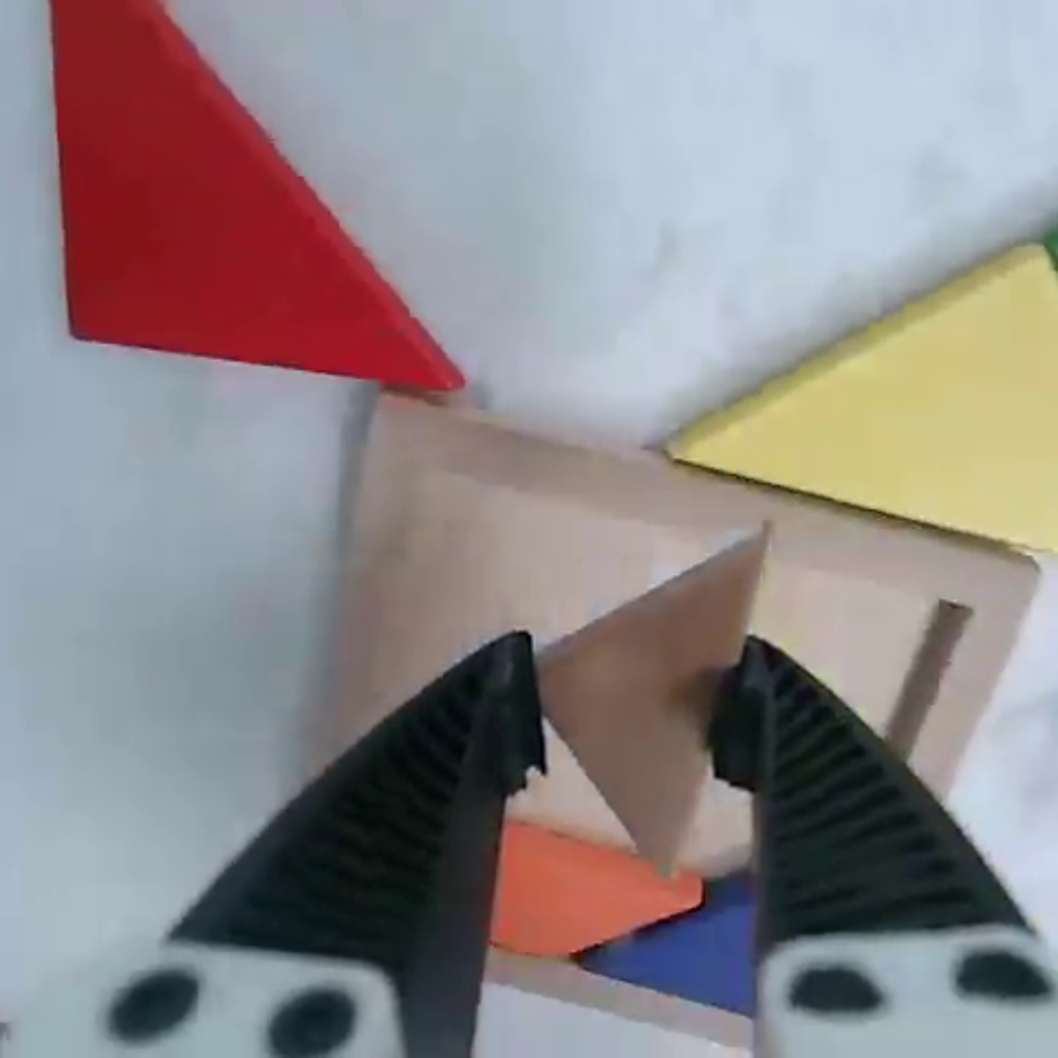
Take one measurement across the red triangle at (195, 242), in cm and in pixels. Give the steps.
True size ≈ 4.5 cm
Opposite edges: (81, 336), (289, 166)
Apparent size = √((289 - 81)² + (336 - 166)²) = 269 px
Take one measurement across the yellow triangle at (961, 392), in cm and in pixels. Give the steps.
True size ≈ 4.4 cm
Opposite edges: (930, 524), (994, 260)
Apparent size = √((994 - 930)² + (524 - 260)²) = 272 px
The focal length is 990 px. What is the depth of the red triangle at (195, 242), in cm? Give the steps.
Distance = focal length × true size / apparent size = 990 × 4.5 / 269 = 16.6 cm
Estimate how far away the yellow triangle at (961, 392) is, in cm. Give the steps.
Distance = focal length × true size / apparent size = 990 × 4.4 / 272 = 16.0 cm
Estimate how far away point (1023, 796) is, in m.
0.197
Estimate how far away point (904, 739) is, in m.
0.190
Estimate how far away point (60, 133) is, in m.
0.154
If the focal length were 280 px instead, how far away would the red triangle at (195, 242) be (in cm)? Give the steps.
Distance = focal length × true size / apparent size = 280 × 4.5 / 269 = 4.7 cm
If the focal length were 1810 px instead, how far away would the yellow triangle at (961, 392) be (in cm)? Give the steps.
Distance = focal length × true size / apparent size = 1810 × 4.4 / 272 = 29.3 cm
